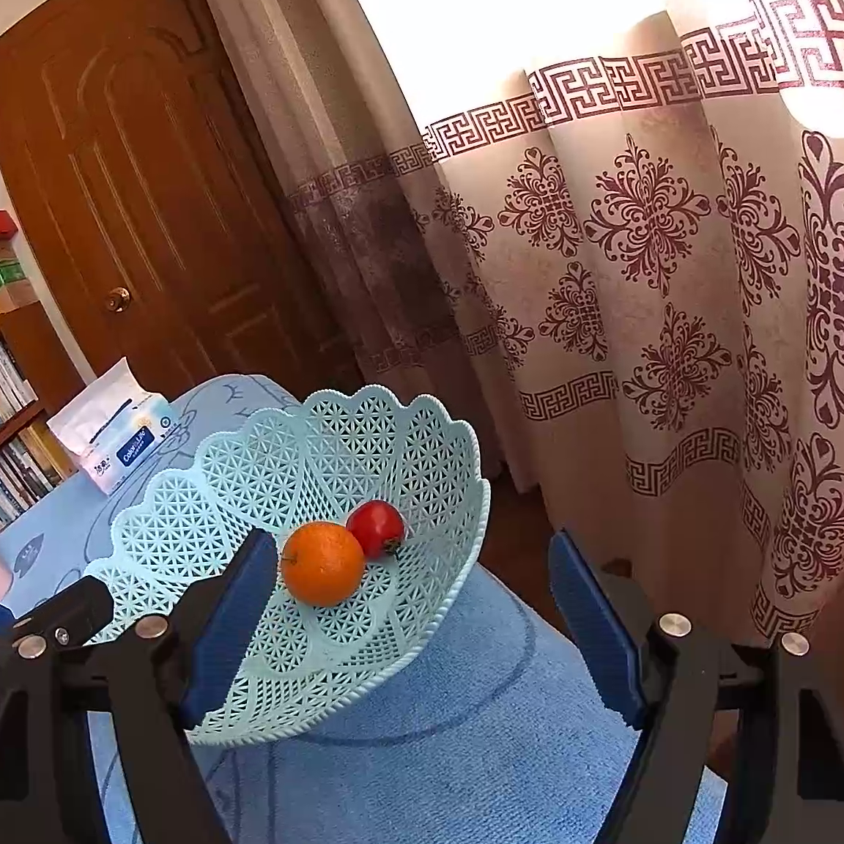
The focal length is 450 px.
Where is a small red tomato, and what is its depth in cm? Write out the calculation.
Pixel: (379, 529)
Edges: (361, 504), (394, 552)
Apparent span = sqrt((394 - 361)**2 + (552 - 504)**2) = 58 px
True span ~ 2.8 cm
Depth = focal length * true span / apparent span = 450 * 2.8 / 58 = 21.7 cm
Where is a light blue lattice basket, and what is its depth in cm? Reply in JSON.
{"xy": [310, 463], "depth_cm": 27.6}
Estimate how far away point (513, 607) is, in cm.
17.8
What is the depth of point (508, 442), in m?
1.004
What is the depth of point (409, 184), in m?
0.761
